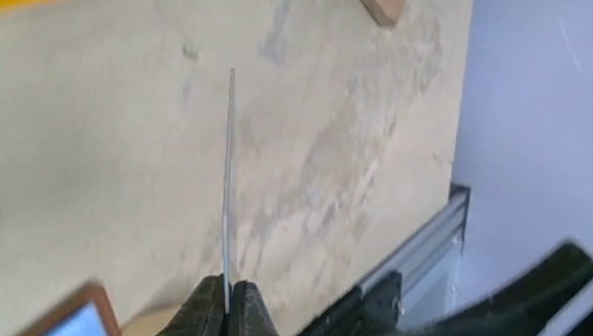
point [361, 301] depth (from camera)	23 in.
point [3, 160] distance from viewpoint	10 in.
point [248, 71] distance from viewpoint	15 in.
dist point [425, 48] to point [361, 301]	10 in.
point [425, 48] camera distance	23 in.
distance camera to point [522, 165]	29 in.
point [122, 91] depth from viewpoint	12 in.
